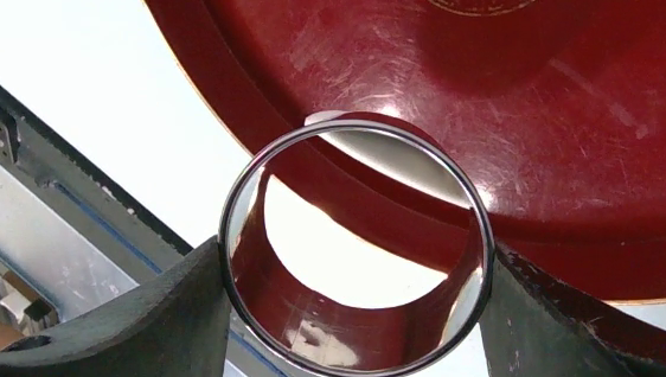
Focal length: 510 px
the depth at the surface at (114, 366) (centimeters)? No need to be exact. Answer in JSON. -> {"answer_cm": 7}
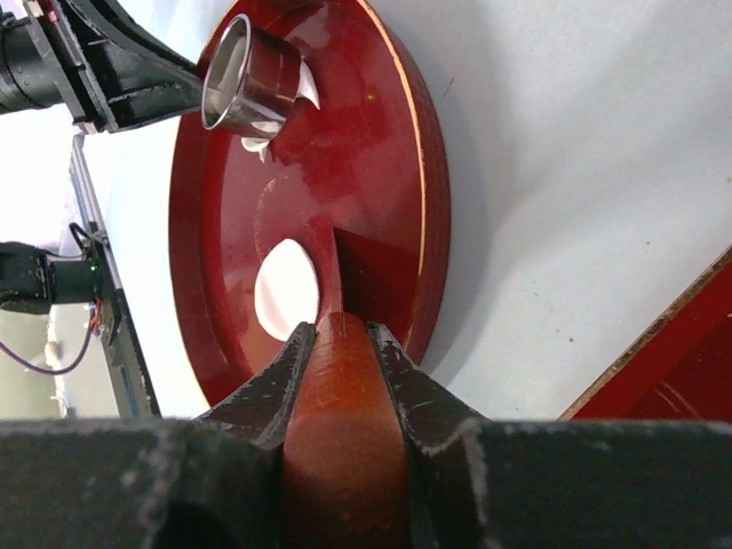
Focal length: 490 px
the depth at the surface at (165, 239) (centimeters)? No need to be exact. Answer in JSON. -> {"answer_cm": 51}
